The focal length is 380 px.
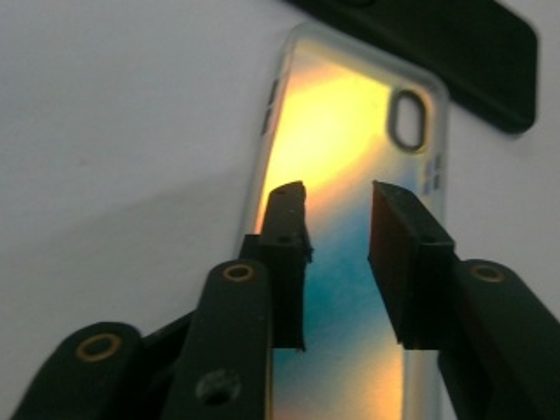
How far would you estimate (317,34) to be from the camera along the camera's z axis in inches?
6.36

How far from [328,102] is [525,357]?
0.121 m

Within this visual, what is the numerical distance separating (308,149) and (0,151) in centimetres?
9.5

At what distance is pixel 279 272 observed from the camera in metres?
0.077

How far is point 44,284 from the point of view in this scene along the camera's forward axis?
0.337 ft

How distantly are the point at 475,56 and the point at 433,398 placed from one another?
154 millimetres

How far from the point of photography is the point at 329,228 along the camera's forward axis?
0.444ft

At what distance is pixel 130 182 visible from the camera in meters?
0.118

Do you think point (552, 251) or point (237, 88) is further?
point (552, 251)

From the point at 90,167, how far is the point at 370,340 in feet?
0.343

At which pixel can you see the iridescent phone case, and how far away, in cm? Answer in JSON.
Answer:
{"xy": [349, 289], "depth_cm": 13.0}

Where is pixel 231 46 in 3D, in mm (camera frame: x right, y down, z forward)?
(-18, -62, 145)

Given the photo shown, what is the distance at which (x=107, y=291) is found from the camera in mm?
107

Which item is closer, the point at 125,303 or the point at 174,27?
the point at 125,303

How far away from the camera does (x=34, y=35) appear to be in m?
0.121

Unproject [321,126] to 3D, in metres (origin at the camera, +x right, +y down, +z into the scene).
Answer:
(0.016, -0.032, 0.147)

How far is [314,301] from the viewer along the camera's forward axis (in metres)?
0.125

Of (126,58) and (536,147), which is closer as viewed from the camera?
(126,58)
